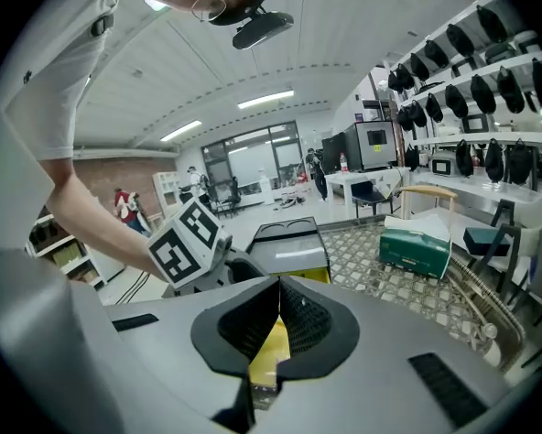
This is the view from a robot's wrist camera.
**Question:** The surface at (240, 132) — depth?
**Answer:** 384.6 cm

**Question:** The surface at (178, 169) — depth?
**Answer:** 435.7 cm

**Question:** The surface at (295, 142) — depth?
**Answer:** 389.1 cm

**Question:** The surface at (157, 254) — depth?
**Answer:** 13.2 cm

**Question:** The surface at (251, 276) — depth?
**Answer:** 24.0 cm

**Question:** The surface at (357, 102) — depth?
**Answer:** 313.3 cm

